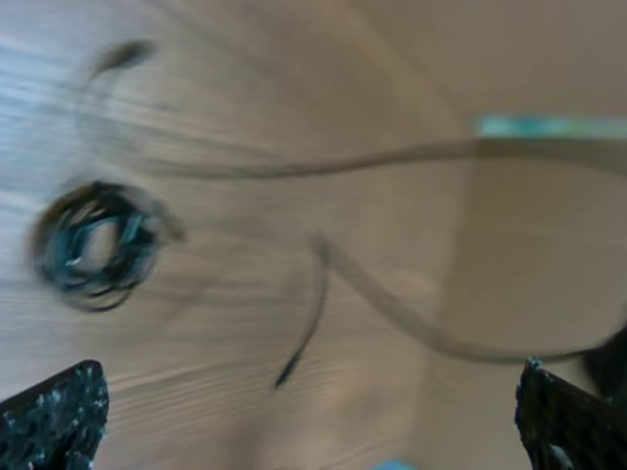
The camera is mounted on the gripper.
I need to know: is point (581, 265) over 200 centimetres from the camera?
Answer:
no
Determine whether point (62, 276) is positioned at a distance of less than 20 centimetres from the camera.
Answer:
no
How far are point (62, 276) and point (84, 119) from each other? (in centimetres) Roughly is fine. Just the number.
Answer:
14
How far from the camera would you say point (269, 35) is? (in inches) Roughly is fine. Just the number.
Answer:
20
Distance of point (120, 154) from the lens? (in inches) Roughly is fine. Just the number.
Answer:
16
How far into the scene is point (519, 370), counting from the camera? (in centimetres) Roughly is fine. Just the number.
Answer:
88
